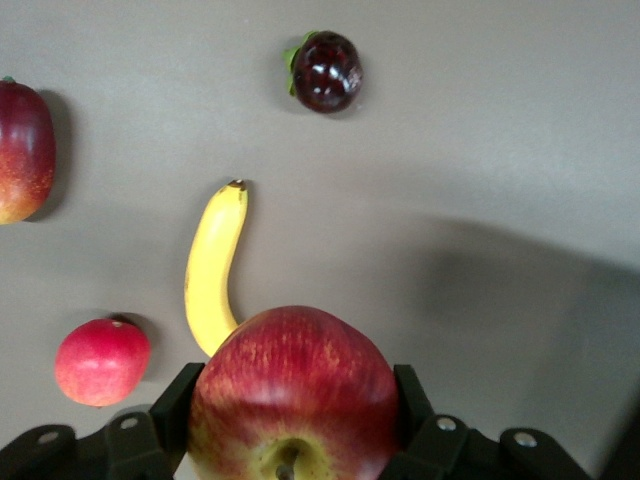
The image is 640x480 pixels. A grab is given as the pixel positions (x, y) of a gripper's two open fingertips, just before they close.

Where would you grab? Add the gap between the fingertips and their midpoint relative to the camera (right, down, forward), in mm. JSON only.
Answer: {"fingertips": [[66, 328], [143, 388]], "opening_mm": 90, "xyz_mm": [-206, 108, 363]}

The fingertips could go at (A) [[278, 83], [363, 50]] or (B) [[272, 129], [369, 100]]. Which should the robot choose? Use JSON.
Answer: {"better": "A", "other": "slips"}

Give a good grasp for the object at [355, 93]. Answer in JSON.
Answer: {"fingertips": [[272, 66], [372, 86]]}

